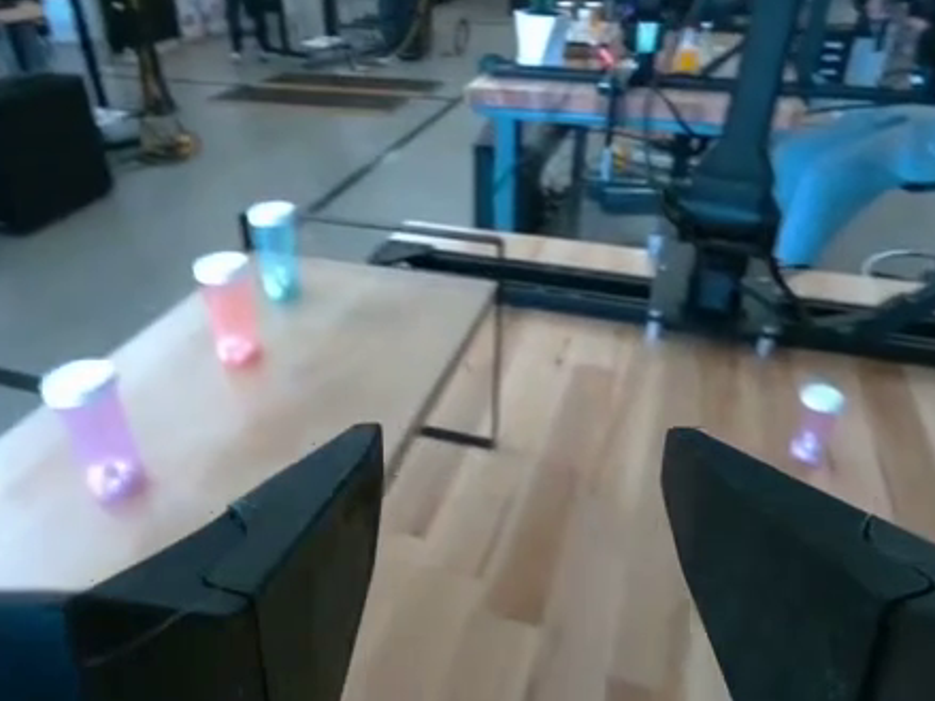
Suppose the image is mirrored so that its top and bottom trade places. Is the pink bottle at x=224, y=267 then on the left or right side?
left
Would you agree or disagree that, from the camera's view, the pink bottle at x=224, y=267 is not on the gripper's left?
disagree
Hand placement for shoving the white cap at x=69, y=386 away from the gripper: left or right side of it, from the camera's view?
right
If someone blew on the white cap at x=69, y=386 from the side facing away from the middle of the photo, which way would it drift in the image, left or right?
right
